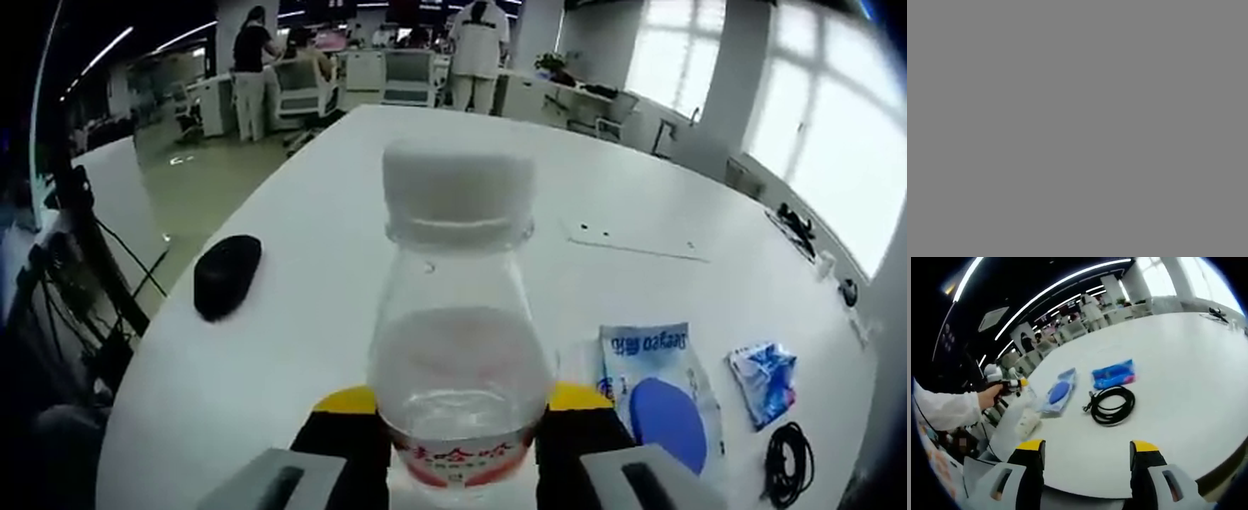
What's the front-to-back distance from the spot at pixel [1053, 444] to the bottle near [1027, 417], relative to the camera in centimeters? -> 5
Which is farther out, the blue packet near [1059, 392] or the wrapper near [1113, 374]? -> blue packet
Depth estimate for the spot at pixel [1013, 439], please. [centimeters] -> 34
What distance separates the blue packet near [1059, 392] from the bottle near [1027, 417] in centimeters? -> 15
Estimate the camera's range to the spot at pixel [1164, 438]. [centimeters] -> 15
